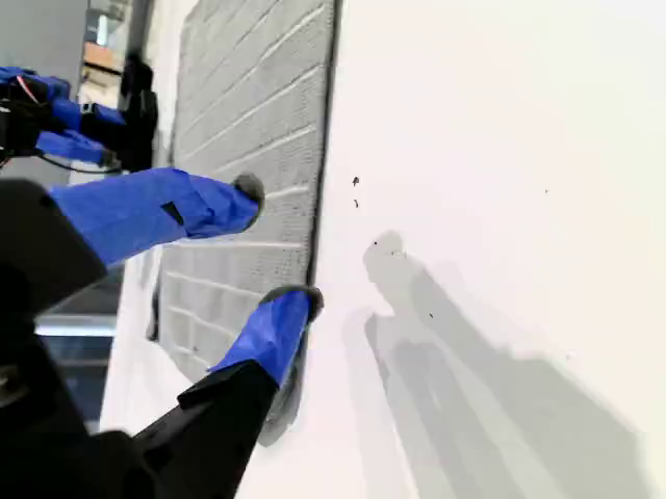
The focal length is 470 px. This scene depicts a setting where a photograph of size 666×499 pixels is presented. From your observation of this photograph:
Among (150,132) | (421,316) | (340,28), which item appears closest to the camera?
(421,316)

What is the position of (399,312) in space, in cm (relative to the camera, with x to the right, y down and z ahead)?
(1.8, 1.9, 13.8)

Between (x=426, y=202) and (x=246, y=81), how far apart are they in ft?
0.580

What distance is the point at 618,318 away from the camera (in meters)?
0.088

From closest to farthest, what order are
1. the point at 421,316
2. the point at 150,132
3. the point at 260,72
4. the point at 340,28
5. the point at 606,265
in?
the point at 606,265 → the point at 421,316 → the point at 340,28 → the point at 260,72 → the point at 150,132

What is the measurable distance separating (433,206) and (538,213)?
0.102 feet

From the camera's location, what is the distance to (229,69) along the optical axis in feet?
0.983

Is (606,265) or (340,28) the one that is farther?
(340,28)

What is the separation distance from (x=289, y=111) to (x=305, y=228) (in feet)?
0.196

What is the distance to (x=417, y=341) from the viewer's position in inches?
5.15

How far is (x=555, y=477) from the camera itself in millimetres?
95

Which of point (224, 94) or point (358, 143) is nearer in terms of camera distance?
point (358, 143)

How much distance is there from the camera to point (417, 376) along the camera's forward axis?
0.426 ft

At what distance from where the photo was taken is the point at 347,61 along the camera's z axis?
0.174 metres

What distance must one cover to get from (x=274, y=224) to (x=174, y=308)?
0.187 m

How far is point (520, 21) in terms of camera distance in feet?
0.353

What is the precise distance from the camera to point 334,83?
0.182 metres

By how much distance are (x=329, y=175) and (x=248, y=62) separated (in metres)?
0.125

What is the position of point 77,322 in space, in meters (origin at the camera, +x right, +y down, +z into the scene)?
(-1.054, 0.300, 1.920)

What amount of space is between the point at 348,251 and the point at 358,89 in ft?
0.187

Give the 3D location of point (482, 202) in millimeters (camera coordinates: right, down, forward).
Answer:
(35, -11, 114)

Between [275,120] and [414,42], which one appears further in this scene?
[275,120]

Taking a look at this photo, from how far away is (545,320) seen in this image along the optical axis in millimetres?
100
